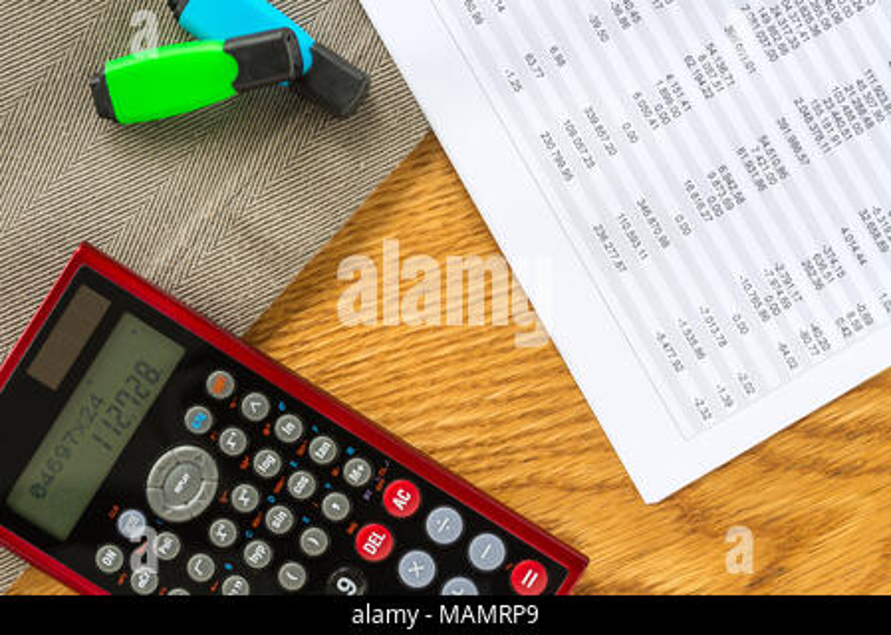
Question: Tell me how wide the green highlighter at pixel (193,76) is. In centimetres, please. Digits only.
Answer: 2.0

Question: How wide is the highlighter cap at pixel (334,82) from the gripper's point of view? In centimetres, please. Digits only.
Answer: 1.6

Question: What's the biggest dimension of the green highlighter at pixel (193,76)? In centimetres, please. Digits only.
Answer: 6.3

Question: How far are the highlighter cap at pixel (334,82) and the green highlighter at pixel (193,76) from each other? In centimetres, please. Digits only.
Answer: 4.3

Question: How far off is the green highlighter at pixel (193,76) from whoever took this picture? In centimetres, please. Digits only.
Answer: 43.5

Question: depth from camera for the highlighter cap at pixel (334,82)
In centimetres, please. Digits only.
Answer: 44.6

